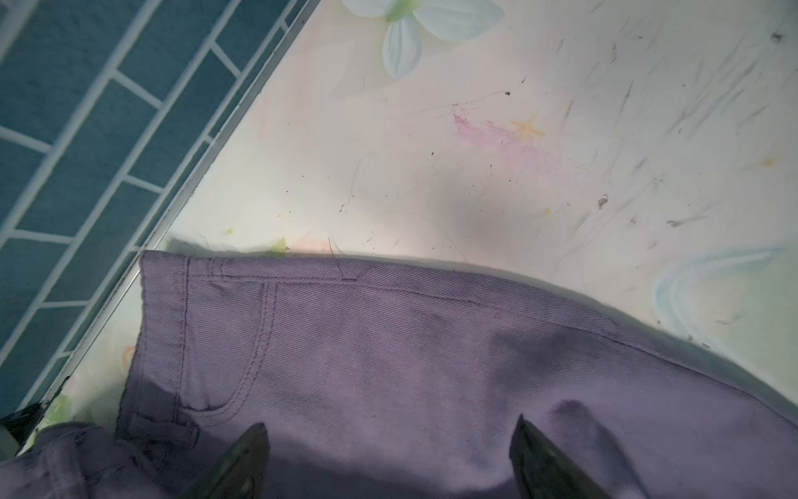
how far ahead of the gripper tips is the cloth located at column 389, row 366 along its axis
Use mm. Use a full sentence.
Only counting the approach direction, the cloth located at column 389, row 366 is forward of the fingertip plane by 77 mm.
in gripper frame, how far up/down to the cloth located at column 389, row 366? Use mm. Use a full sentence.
The up/down move of the end effector in its own frame that lines it up with the cloth located at column 389, row 366 is 57 mm down.
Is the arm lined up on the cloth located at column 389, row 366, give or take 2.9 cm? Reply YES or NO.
NO
